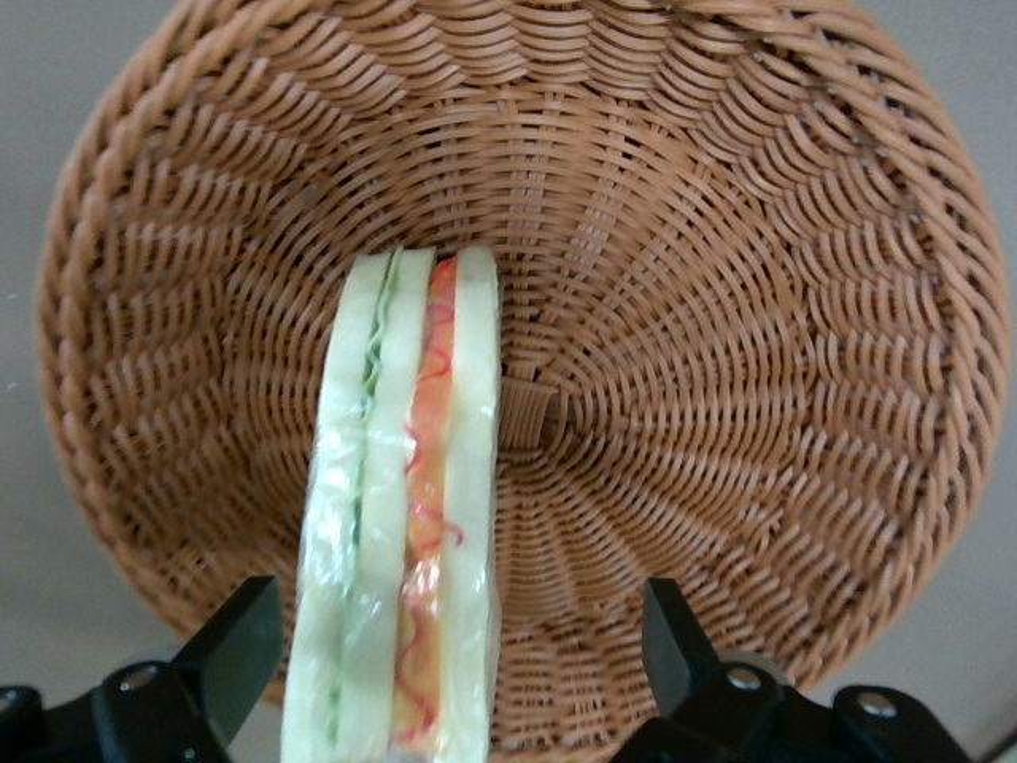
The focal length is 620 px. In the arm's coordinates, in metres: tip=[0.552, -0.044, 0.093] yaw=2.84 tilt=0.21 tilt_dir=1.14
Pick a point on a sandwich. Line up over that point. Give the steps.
Sandwich: pixel (406, 509)
Spot straight below the gripper: (467, 587)
Offset right in the picture ≈ -0.015 m
Offset up in the picture ≈ 0.021 m
Picture right, in the arm's axes = (cos(yaw), sin(yaw)) = (cos(2.84), sin(2.84)) = (-0.955, 0.297)
Picture up, in the arm's axes = (-sin(yaw), cos(yaw)) = (-0.297, -0.955)
Move = offset right · picture right + offset up · picture up = -0.015 · (-0.955, 0.297) + 0.021 · (-0.297, -0.955) = (0.008, -0.025) m
Goal = tip + move = (0.552, -0.044) + (0.008, -0.025) = (0.560, -0.069) m
Distance to move = √(0.008² + (-0.025)²) = 0.026 m
Lined up before moving (within 0.02 m)? 0.026 ≥ 0.02, so no
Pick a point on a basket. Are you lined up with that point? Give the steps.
Basket: pixel (714, 320)
Spot straight below the gripper: (467, 587)
Offset right in the picture ≈ 0.082 m
Offset up in the picture ≈ 0.051 m
Picture right, in the arm's axes = (cos(yaw), sin(yaw)) = (cos(2.84), sin(2.84)) = (-0.955, 0.297)
Picture up, in the arm's axes = (-sin(yaw), cos(yaw)) = (-0.297, -0.955)
Move = offset right · picture right + offset up · picture up = 0.082 · (-0.955, 0.297) + 0.051 · (-0.297, -0.955) = (-0.093, -0.024) m
Goal = tip + move = (0.552, -0.044) + (-0.093, -0.024) = (0.459, -0.068) m
Distance to move = √((-0.093)² + (-0.024)²) = 0.096 m
Lined up (within 0.02 m)? 0.096 ≥ 0.02, so no
